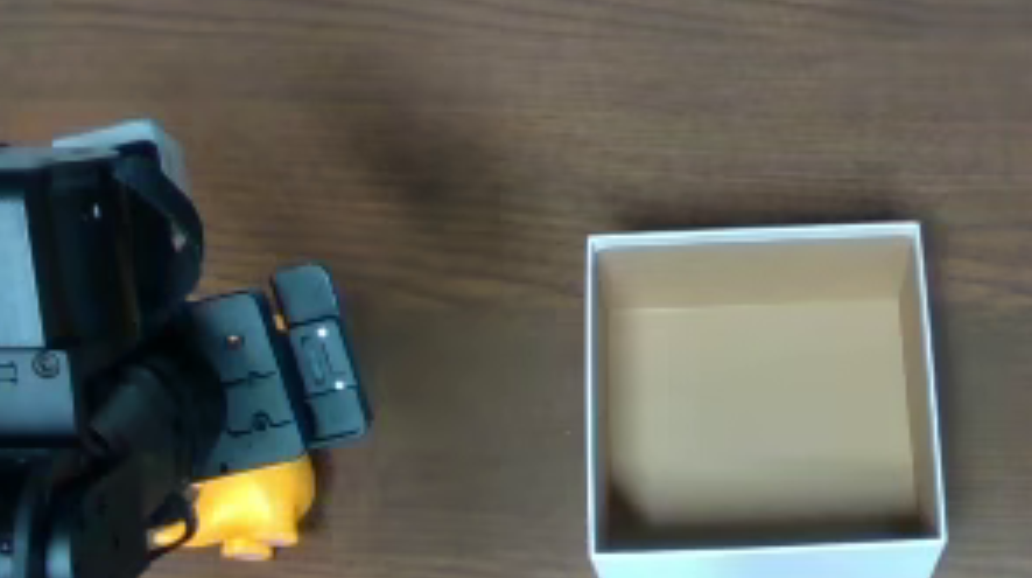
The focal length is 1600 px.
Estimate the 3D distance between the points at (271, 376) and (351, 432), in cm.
4.1
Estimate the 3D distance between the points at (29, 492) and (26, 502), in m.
0.003
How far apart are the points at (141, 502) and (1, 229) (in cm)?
8.5
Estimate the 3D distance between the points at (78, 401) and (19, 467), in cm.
4.3
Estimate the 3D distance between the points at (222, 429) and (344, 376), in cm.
4.8
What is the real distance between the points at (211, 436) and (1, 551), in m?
0.172
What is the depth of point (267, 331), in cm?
57.2
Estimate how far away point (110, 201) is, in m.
0.471
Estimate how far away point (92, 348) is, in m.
0.471
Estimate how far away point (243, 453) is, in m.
0.584
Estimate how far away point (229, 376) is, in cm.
57.6
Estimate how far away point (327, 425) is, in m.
0.603
